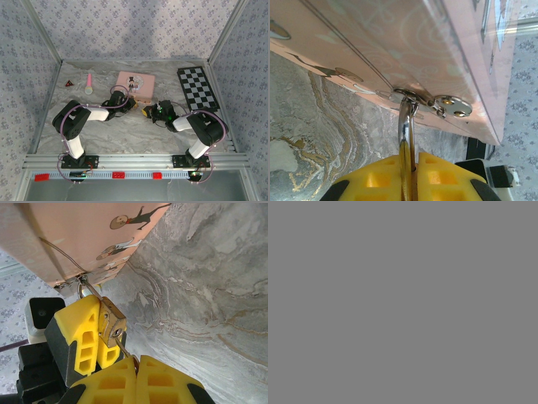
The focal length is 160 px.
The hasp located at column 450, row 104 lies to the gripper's right.
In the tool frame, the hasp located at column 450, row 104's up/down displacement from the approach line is 40 mm up.
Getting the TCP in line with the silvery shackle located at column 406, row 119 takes 1 mm left and 35 mm up.
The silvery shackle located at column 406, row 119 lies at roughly 69 mm from the camera.
